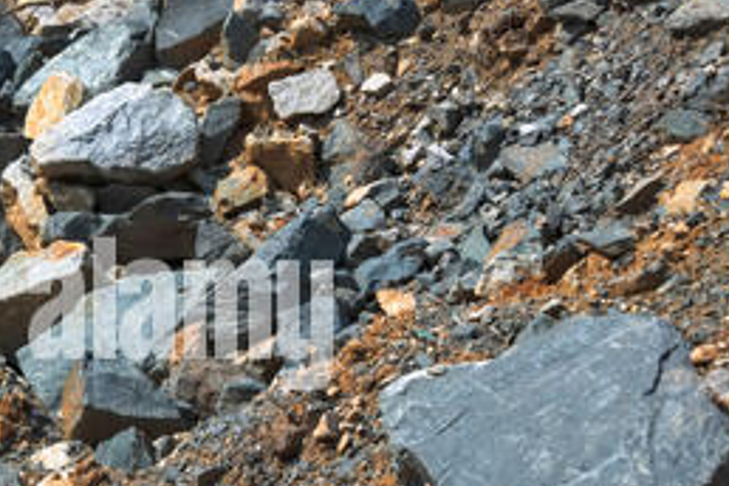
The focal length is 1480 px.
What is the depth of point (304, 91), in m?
6.062
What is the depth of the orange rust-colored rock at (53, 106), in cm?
652.0
